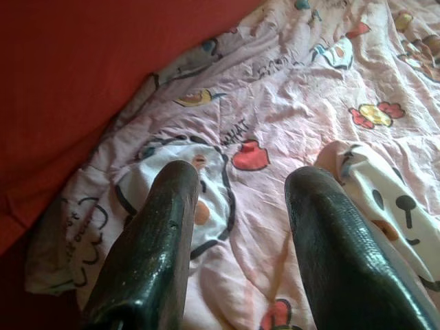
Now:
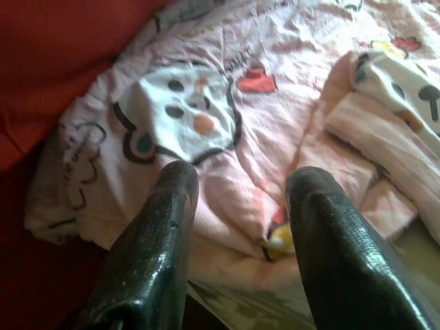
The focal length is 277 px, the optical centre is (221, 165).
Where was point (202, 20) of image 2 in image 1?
[200, 79]
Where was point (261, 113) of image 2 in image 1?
[254, 193]
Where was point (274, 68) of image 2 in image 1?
[267, 139]
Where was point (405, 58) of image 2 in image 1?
[389, 125]
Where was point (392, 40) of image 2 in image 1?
[378, 104]
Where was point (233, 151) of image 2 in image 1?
[227, 239]
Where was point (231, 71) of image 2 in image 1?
[226, 145]
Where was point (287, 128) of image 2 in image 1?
[277, 211]
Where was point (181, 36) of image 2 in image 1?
[180, 100]
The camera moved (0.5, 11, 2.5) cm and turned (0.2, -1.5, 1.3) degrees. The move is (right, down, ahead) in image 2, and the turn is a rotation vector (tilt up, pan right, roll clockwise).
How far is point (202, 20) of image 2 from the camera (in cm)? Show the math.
Match in image 1: (200, 79)
Lens distortion: small
Without the rotation = (200, 79) rotated by (-0.2, 1.5, -1.3) degrees = (205, 81)
Shift in y = 81 - 20 = 61 px
Pixels from centre = 81 - 165 = -84 px
Depth = (focal length * move down - pixels from centre * move ahead) / shift = (277 * 11 - (-84) * 2.5) / 61 = (3047 - (-210)) / 61 = 3257 / 61 = 53.4 cm
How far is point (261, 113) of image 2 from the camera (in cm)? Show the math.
Match in image 1: (254, 193)
Lens distortion: small
Without the rotation = (254, 193) rotated by (-0.2, 1.5, -1.3) degrees = (262, 193)
Shift in y = 193 - 113 = 80 px
Pixels from centre = 193 - 165 = 28 px
Depth = (focal length * move down - pixels from centre * move ahead) / shift = (277 * 11 - 28 * 2.5) / 80 = (3047 - 70) / 80 = 2977 / 80 = 37.2 cm
